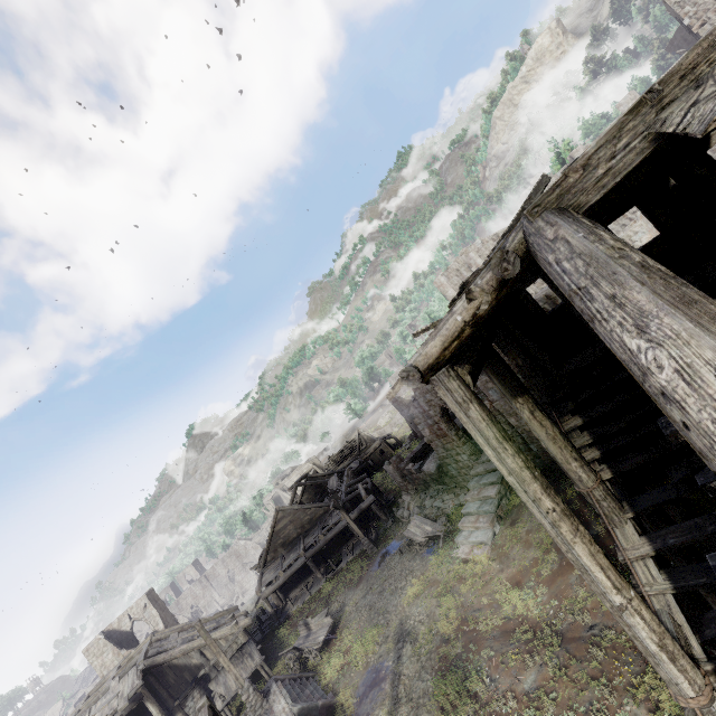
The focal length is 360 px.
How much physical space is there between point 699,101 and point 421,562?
72.7 ft

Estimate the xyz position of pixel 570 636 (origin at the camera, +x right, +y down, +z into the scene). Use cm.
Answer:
(651, 854, 1100)

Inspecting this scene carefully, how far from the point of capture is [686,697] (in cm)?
443

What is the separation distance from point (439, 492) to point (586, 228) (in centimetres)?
2419

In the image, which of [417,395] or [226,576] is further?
[226,576]

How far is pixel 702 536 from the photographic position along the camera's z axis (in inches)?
217

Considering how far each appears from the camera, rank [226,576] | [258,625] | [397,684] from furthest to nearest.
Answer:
[226,576]
[258,625]
[397,684]

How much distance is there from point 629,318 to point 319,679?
22.5 metres

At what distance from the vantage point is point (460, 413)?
15.9 ft

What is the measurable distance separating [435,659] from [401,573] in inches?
291

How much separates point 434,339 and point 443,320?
0.90 feet

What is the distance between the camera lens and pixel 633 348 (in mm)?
2170

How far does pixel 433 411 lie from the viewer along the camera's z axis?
71.3 ft

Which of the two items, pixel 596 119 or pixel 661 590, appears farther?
pixel 596 119

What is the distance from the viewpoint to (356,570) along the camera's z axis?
81.7ft

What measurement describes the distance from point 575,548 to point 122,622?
53861 millimetres

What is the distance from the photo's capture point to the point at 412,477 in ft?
90.9

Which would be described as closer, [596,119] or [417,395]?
[417,395]

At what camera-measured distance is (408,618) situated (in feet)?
55.2

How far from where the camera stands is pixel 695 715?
14.6 ft

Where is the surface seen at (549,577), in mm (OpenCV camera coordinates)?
(7252, 8309, 13531)

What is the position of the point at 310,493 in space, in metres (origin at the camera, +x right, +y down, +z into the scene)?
(-5.92, 16.93, 44.59)

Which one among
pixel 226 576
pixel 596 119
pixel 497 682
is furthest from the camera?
pixel 596 119
